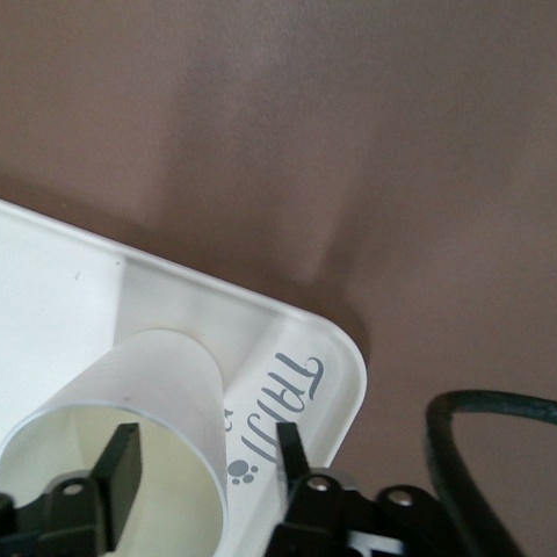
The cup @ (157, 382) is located 1.2 inches from the end effector's fingertips.
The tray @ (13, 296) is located 4.7 inches from the end effector's fingertips.
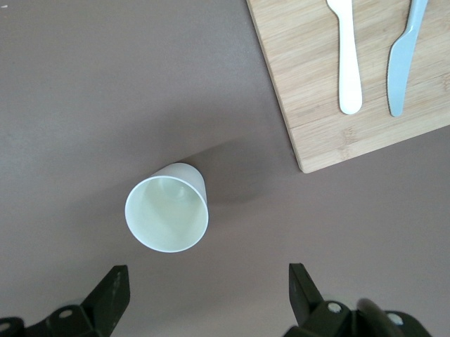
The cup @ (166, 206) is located 6.4 inches from the end effector's fingertips.
